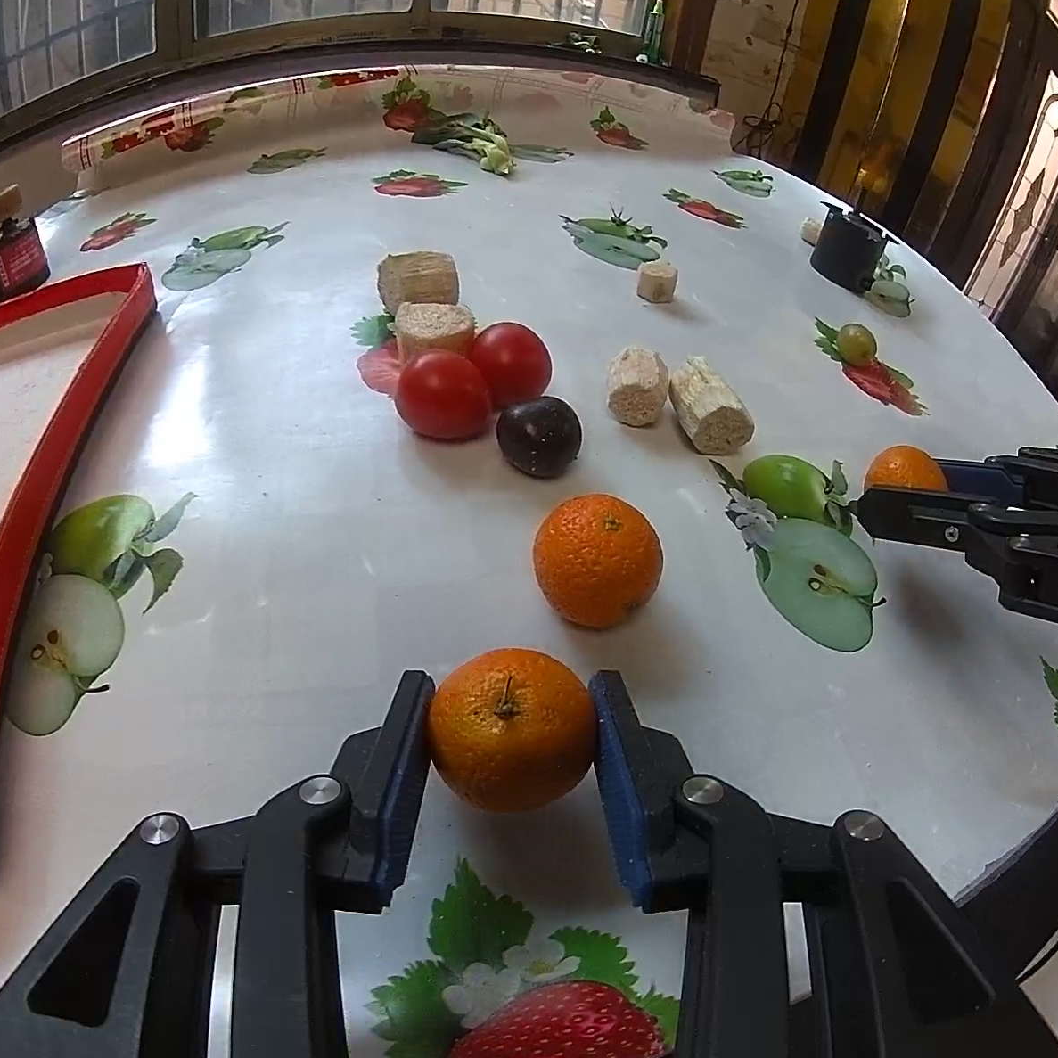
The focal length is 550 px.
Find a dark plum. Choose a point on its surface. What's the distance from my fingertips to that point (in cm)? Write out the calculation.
Where the fingertips would meet: pixel (507, 687), depth ≈ 13.1 cm
Dark plum: pixel (539, 436), depth ≈ 17.7 cm
Ahead = object depth − fingertip depth = 17.7 − 13.1 = 4.6 cm
Right of the fingertips ≈ 1.0 cm
Down from the fingertips ≈ -7.0 cm
Straight-line distance = √(ahead² + right² + down²) = √(4.6² + 1.0² + (-7.0)²) = 8.4 cm
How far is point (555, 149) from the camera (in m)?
0.501
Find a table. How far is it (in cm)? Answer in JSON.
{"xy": [270, 460], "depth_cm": 18.4}
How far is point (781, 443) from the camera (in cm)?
22.2
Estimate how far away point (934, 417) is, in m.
0.266
